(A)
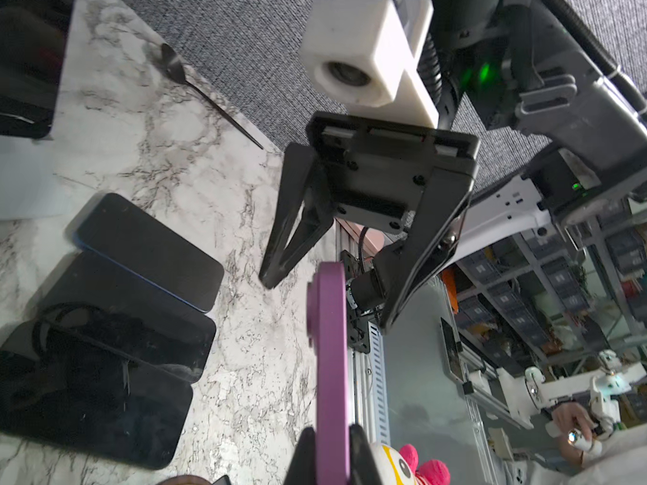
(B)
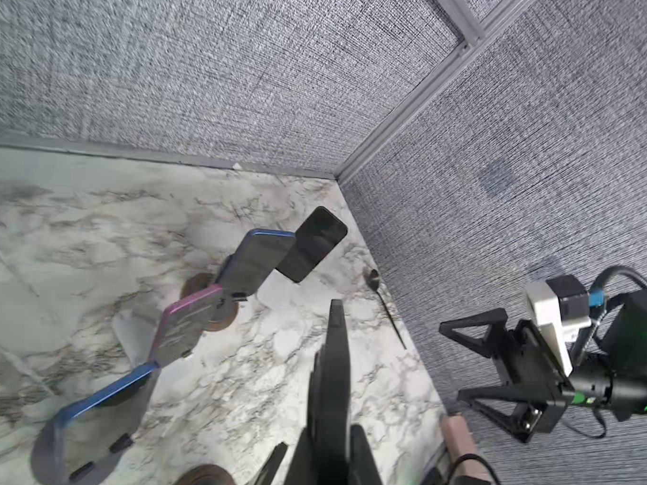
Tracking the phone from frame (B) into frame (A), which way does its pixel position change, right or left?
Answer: left
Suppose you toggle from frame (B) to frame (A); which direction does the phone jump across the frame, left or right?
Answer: left
